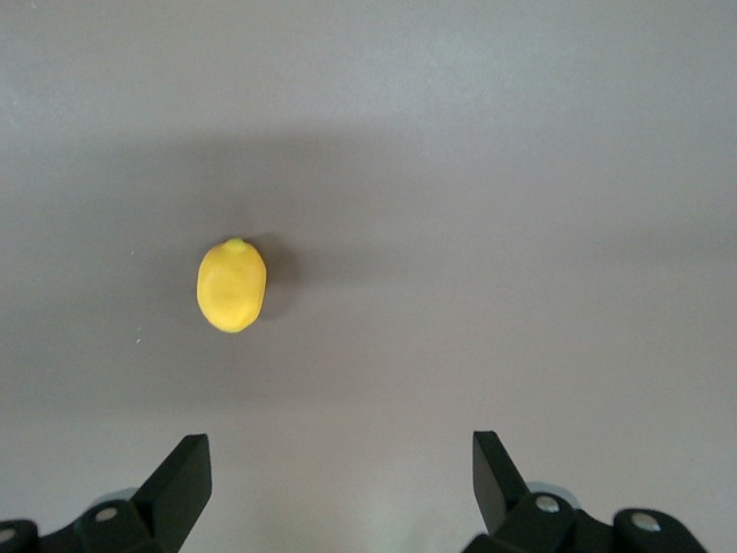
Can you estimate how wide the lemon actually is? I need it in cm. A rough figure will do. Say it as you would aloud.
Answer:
Six centimetres
